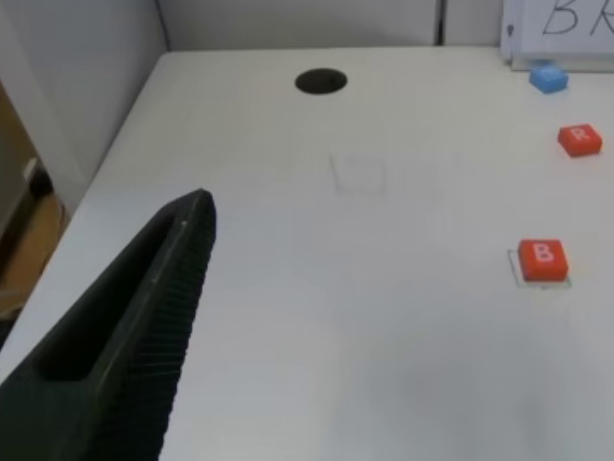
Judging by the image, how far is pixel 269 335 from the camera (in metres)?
0.378

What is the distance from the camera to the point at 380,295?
0.395 meters

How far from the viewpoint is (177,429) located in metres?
0.335

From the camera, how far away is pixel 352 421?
32.7 centimetres

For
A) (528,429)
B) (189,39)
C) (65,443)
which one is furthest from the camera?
(189,39)

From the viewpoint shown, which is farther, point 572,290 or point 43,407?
point 572,290

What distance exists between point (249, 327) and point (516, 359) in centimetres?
18.0

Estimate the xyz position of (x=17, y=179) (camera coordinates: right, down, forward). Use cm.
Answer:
(-78.7, -14.1, 161.0)

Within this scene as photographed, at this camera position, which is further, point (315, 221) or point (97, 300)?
point (315, 221)

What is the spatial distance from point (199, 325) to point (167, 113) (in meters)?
0.290

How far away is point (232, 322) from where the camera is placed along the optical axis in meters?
0.390

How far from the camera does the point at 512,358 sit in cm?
34.6

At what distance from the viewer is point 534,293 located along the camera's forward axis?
38.1cm

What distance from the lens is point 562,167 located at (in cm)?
48.1

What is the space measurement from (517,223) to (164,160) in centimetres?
32.7

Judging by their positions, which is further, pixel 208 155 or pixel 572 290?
pixel 208 155

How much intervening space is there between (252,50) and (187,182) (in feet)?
0.834

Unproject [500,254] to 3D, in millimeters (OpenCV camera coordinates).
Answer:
(151, 19, 412)

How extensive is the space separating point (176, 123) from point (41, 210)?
3.986 feet

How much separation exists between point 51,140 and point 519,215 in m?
0.394

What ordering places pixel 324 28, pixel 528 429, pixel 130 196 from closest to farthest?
1. pixel 528 429
2. pixel 130 196
3. pixel 324 28

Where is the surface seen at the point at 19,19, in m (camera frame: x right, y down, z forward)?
(-0.207, -0.153, 0.424)

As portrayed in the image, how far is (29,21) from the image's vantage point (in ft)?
1.430
